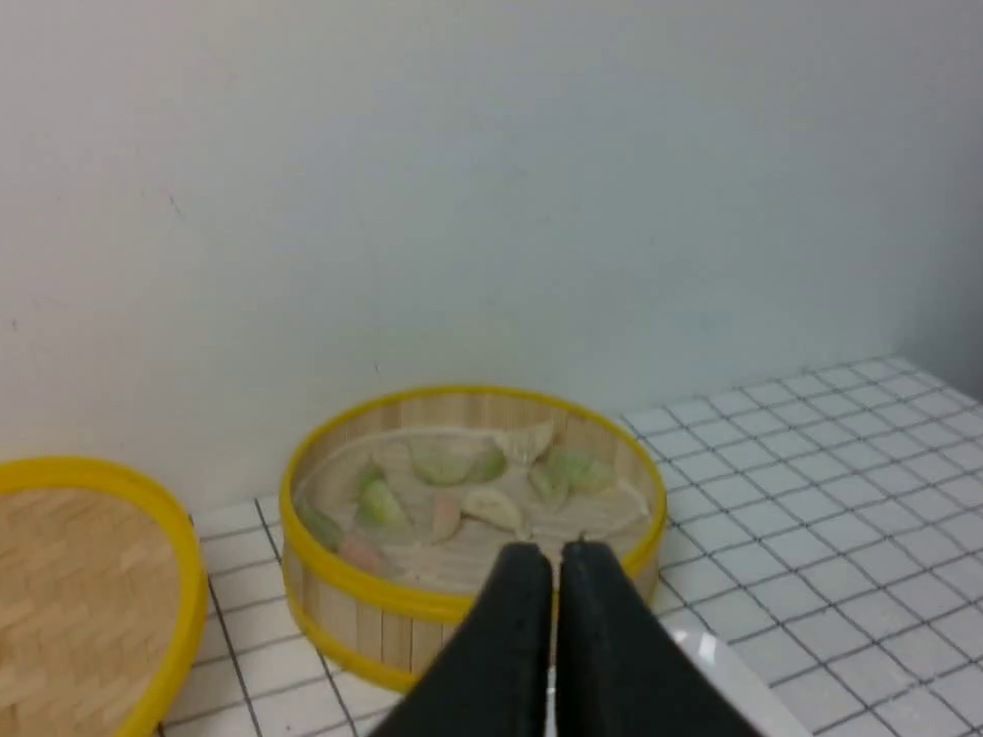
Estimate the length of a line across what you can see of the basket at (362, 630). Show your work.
Real span ≈ 27.0 cm
Edges: (284, 583), (645, 449)
Apparent span = √((645 − 284)² + (583 − 449)²) = 385 px
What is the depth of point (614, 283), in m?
0.787
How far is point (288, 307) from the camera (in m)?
0.648
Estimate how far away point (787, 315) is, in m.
0.924
